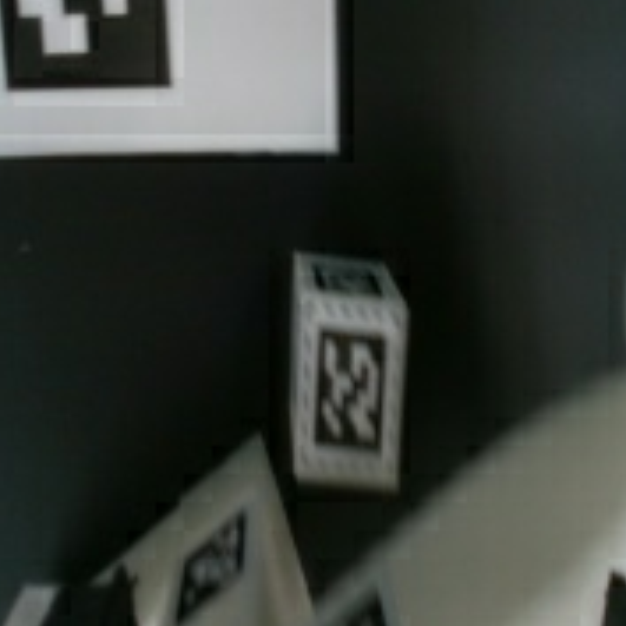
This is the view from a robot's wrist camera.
How much distance separates the camera from the tagged block located at (x=351, y=376)? No need to be exact. Answer in a sentence. The tagged block located at (x=351, y=376) has a depth from the camera of 16 cm.
Depth of the point at (x=323, y=153) from the viewer? No need to be exact. Answer in a sentence. Seen from the camera, the point at (x=323, y=153) lies at a depth of 18 cm.
What's the distance from my viewpoint to the point at (x=436, y=30)? No need to be exact. Answer in a sentence. In camera coordinates, the point at (x=436, y=30) has a depth of 18 cm.
What's the camera's distance to the point at (x=592, y=160)? No need to be exact. Answer in a sentence. The camera is separated from the point at (x=592, y=160) by 19 cm.
Need depth of the point at (x=256, y=429) from the camera. No need to be exact. Answer in a sentence. The estimated depth of the point at (x=256, y=429) from the camera is 19 cm.
In this photo, does the point at (x=355, y=210) lie less than 10 cm from the point the shot was taken from? True or false? false
does the point at (x=528, y=213) exceed 10 cm in distance from the camera
True or false? true
